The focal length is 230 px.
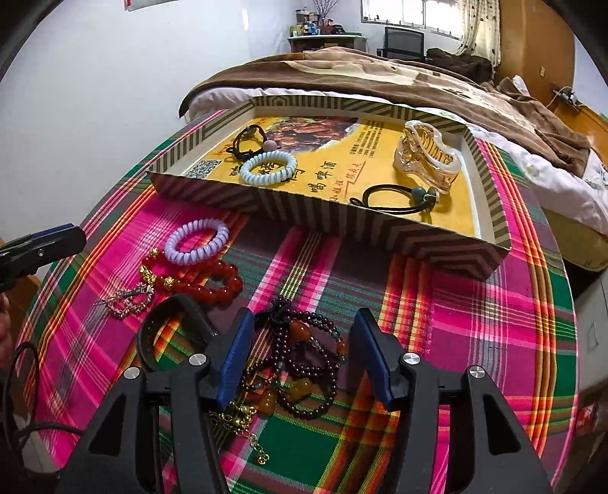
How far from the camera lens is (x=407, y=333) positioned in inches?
4.62

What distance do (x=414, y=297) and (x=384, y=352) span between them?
63mm

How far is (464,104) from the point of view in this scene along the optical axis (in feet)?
1.832

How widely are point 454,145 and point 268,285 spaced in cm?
29.7

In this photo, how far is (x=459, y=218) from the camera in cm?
16.4

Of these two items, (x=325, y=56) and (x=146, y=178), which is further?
(x=325, y=56)

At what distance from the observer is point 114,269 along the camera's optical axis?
165 millimetres

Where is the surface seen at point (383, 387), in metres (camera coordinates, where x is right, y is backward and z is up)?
(0.028, -0.068, -0.046)

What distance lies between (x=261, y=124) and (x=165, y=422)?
1.189ft

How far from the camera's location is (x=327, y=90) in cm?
56.9

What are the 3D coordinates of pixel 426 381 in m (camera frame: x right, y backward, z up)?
(0.042, -0.062, -0.043)

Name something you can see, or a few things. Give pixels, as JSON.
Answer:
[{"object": "red bead bracelet", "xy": [205, 277]}, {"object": "lilac coil hair tie", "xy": [198, 241]}, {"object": "pale blue coil tie", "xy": [268, 167]}, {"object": "black ring-shaped band", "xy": [171, 334]}, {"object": "black cord bracelet", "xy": [247, 142]}, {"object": "thin gold chain", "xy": [243, 426]}]

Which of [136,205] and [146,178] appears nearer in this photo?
[136,205]

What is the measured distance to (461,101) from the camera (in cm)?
57.8

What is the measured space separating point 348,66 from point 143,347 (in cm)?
110.3

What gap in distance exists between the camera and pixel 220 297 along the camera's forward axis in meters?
0.137

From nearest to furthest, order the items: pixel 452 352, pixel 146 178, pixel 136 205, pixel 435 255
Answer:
1. pixel 452 352
2. pixel 435 255
3. pixel 136 205
4. pixel 146 178

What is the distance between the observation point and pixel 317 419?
0.095 meters
